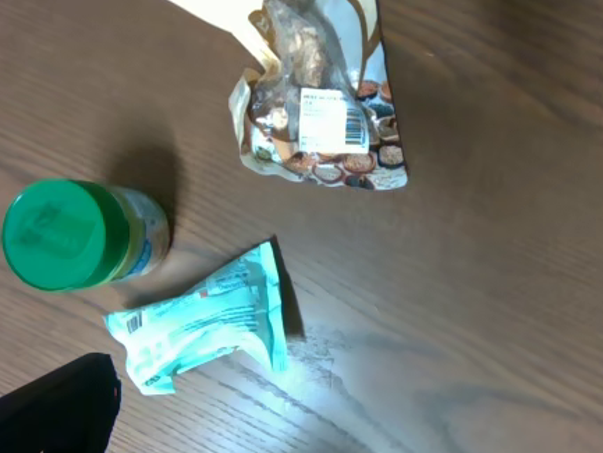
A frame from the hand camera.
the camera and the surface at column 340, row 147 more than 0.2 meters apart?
Yes.
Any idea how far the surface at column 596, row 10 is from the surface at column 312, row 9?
0.196 meters.
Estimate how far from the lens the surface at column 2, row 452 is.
0.066 meters.
